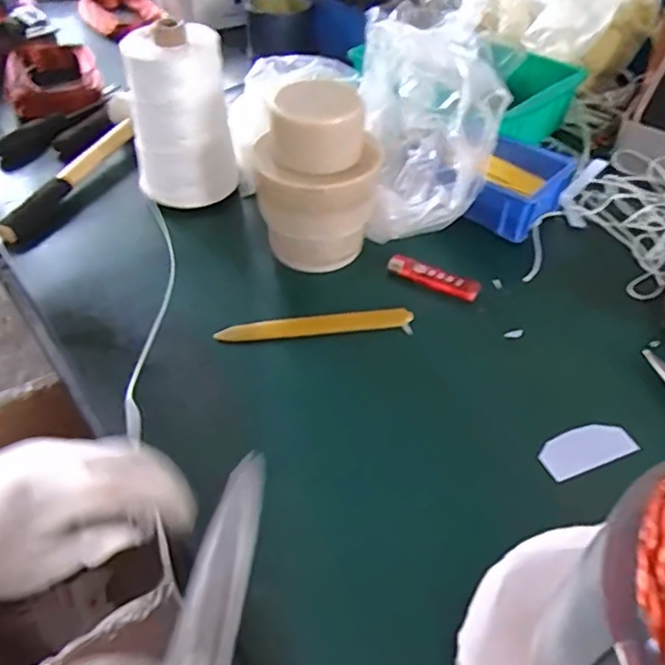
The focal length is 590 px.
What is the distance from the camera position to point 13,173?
69.5 centimetres

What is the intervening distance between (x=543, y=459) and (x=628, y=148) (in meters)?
0.430

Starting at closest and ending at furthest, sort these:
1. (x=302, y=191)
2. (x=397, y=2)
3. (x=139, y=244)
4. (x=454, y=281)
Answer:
(x=302, y=191), (x=454, y=281), (x=139, y=244), (x=397, y=2)

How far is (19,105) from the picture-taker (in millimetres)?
755

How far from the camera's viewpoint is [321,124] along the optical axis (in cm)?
45.8

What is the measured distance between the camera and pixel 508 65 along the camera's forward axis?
74.9 cm

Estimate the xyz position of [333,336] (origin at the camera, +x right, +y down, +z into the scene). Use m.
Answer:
(0.000, 0.003, 0.510)

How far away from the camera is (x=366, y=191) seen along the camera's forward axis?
0.506 meters

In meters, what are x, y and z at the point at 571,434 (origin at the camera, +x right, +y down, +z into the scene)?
(0.173, 0.074, 0.439)

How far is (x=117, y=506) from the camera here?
32.0 centimetres

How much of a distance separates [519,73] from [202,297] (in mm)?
515

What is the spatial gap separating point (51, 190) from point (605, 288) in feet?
1.863

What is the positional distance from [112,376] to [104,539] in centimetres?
16.6

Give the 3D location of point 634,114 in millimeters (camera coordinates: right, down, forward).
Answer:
(335, -243, 663)

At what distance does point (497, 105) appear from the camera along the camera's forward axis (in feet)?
1.831

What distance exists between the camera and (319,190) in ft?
1.565

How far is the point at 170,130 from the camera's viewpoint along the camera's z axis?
569 millimetres

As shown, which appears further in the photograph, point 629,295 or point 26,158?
point 26,158

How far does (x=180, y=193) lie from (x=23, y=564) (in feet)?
1.265

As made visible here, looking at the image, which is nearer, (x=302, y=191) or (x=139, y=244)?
(x=302, y=191)

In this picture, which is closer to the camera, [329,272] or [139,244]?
[329,272]

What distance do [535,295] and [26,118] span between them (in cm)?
66.9

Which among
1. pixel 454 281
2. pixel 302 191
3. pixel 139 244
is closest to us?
pixel 302 191
